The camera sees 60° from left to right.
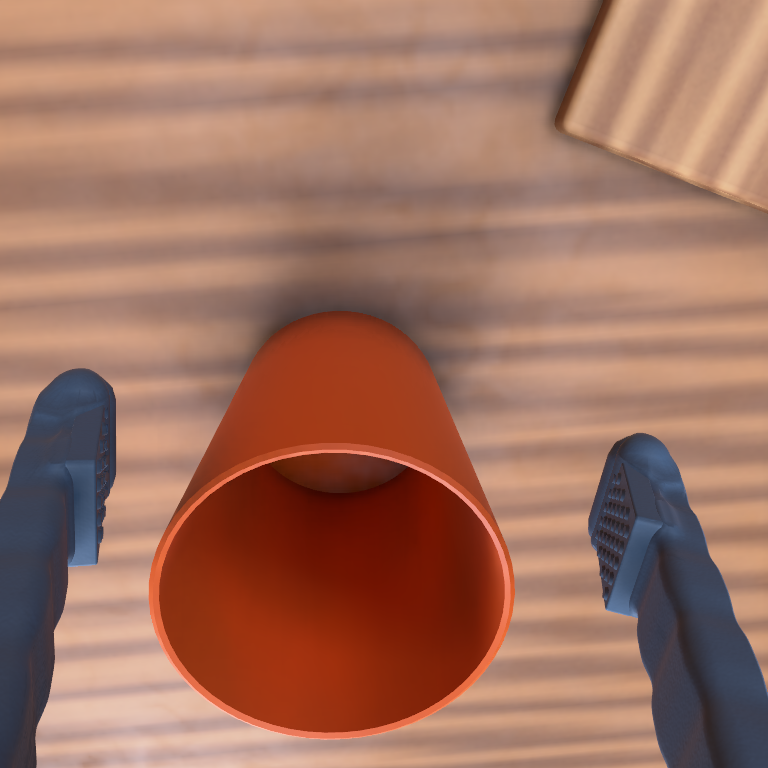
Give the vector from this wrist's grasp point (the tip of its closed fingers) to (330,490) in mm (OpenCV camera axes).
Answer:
(-19, 28, 119)

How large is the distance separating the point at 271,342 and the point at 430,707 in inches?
5.61

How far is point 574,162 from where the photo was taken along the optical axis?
0.843ft

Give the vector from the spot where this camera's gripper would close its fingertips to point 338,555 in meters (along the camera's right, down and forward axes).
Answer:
(-0.012, 0.047, 0.080)

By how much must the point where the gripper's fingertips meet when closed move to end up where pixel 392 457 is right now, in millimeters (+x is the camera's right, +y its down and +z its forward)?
(7, -2, -23)

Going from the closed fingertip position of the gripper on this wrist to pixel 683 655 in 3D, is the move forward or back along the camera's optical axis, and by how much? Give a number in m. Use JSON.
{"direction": "back", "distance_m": 0.066}

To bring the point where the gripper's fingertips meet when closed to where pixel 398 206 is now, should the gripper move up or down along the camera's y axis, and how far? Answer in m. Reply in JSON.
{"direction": "up", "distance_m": 0.088}

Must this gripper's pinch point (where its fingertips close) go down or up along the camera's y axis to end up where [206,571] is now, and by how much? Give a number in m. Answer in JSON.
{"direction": "down", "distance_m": 0.038}

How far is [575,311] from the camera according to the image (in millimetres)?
279

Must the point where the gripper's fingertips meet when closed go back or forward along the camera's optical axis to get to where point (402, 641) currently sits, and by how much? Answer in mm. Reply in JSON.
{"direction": "forward", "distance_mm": 33}

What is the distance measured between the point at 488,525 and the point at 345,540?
0.114 meters

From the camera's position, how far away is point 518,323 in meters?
0.280

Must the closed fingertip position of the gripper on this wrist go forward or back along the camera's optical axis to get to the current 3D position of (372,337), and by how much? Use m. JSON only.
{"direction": "forward", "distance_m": 0.065}

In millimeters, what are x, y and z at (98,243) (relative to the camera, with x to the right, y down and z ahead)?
(-111, -55, 259)

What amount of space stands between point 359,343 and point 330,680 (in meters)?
0.108

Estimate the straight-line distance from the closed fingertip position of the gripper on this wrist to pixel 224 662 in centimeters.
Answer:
7.4

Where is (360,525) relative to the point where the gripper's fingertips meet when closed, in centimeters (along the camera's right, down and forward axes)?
(-0.5, 3.9, 9.6)

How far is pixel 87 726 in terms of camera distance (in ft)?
1.149

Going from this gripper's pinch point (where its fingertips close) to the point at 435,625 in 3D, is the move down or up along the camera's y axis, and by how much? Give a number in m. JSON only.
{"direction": "down", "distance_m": 0.056}

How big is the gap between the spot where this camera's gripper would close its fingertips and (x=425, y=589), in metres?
0.070
